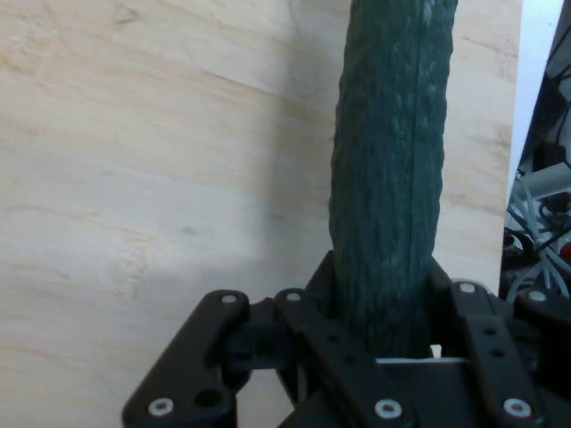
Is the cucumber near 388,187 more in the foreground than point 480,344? No.
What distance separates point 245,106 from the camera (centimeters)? 22.8 cm.
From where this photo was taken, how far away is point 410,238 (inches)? It's about 6.4 in away.
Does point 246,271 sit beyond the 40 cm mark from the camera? No.
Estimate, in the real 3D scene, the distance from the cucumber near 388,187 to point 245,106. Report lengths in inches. Estimated: 3.5 in.
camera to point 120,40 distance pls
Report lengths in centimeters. Roughly 21.6 cm from the viewpoint.
